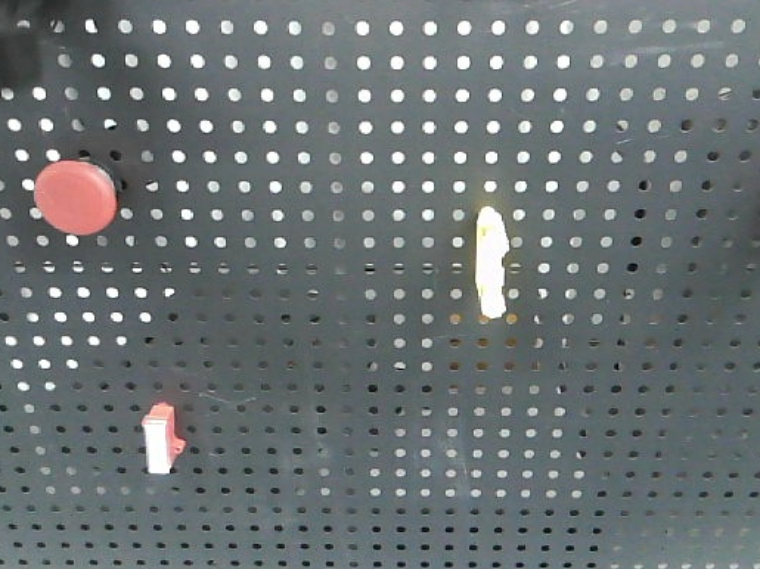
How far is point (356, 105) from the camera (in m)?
0.356
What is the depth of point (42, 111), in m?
0.361
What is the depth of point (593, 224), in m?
0.382
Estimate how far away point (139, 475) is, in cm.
46.1
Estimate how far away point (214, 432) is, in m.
0.445
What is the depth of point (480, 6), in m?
0.334
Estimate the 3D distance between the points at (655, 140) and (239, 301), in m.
0.236
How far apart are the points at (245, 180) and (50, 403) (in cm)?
19.5
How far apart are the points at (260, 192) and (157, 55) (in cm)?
8.1
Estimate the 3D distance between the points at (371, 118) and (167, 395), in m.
0.211
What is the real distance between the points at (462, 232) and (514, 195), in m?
0.034
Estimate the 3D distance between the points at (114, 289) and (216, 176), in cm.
9.4
